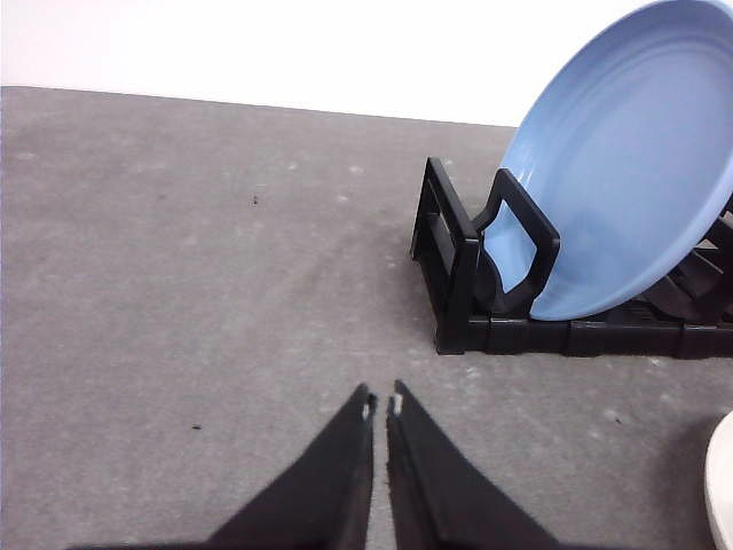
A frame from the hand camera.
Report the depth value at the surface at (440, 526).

approx. 0.071 m

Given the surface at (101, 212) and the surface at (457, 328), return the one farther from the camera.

the surface at (101, 212)

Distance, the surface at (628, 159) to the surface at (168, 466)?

approx. 0.302 m

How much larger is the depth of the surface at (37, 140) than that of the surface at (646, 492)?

approx. 0.270 m

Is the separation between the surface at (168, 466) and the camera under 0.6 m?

yes

